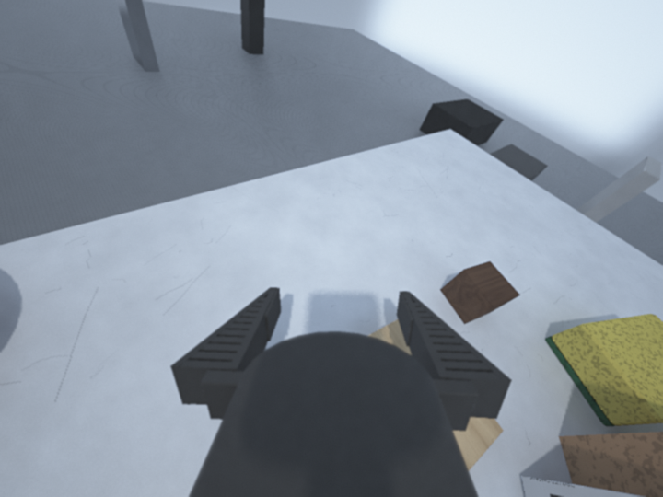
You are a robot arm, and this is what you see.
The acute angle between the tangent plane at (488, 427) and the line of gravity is 90°.
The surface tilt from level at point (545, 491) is 70°.
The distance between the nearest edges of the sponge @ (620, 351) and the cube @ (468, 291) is 2.2 inches.
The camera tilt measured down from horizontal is 49°.
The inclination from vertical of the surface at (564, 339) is 0°.
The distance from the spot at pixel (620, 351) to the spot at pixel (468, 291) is 4.8 inches.
